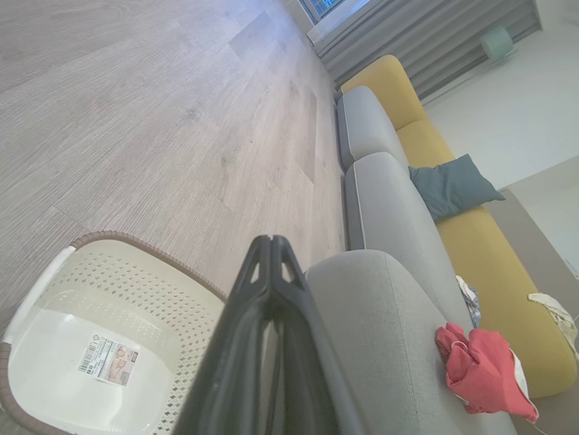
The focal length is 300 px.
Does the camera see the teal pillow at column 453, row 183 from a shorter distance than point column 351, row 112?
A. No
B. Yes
B

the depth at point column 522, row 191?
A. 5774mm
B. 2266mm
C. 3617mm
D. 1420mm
B

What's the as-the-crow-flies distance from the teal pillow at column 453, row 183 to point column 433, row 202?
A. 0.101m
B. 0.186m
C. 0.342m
B

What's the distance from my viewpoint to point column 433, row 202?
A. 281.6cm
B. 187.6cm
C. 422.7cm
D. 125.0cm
B

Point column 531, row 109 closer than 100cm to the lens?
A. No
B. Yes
A

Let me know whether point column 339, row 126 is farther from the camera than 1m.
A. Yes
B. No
A

